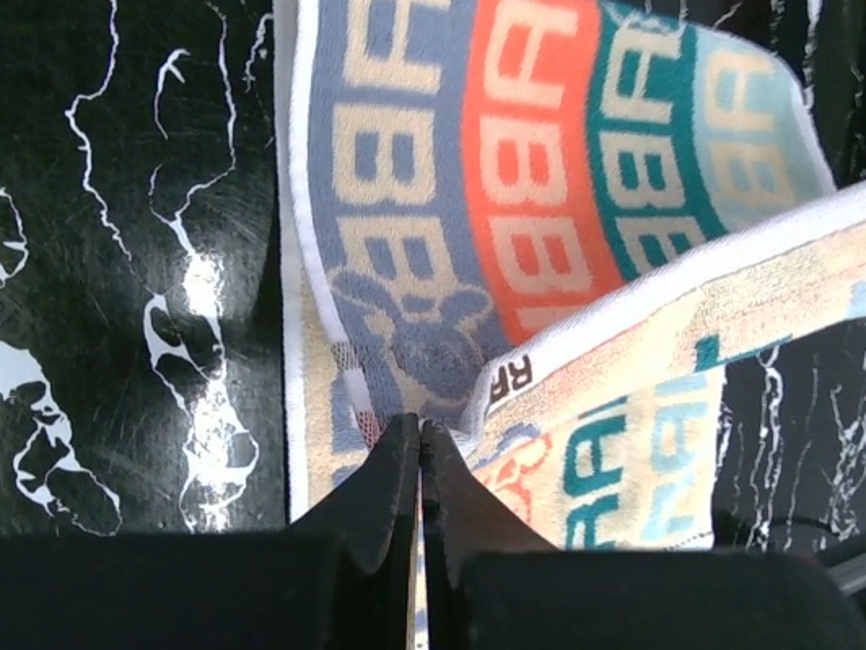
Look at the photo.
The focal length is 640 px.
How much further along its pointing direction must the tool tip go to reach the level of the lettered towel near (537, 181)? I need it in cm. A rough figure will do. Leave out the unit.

13

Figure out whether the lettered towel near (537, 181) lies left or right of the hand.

right

